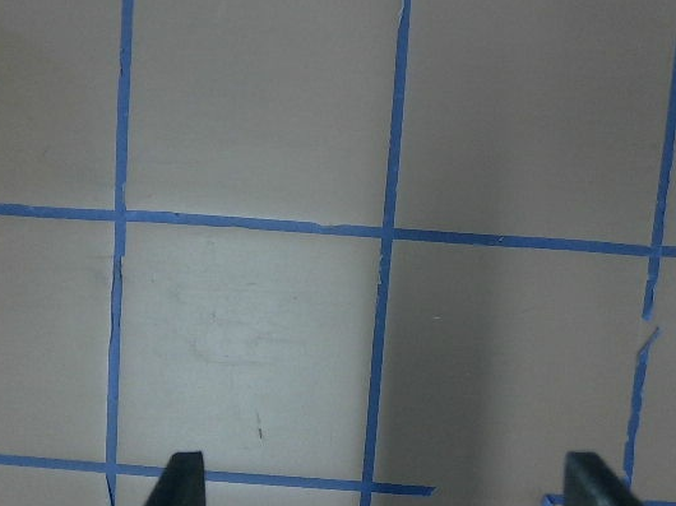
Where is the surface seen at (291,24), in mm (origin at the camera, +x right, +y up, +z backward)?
(-39, 189, -493)

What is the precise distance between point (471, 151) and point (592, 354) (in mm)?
215

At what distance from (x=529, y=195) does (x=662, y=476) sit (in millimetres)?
297

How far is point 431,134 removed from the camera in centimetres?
50.7

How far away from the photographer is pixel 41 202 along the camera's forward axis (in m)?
0.52

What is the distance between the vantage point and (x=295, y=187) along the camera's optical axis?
20.32 inches

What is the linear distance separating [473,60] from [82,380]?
1.460 feet

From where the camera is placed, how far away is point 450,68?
1.631ft

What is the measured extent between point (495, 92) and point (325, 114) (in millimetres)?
144

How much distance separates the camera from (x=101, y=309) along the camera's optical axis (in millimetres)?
533

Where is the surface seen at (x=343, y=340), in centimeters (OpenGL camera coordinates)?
(0.5, -7.9, -53.5)

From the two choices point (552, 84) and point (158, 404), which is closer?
point (552, 84)

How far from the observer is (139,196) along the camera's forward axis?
51.9cm

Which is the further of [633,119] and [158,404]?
[158,404]

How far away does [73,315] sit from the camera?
1.752ft

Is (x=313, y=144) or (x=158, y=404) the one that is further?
(x=158, y=404)

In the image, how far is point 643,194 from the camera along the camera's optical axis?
0.51m

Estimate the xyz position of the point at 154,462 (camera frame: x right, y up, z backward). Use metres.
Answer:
(-0.169, -0.193, -0.552)

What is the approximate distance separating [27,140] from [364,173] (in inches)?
11.42

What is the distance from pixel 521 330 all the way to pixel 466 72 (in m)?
0.23

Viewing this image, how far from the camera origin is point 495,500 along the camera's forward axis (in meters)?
0.56
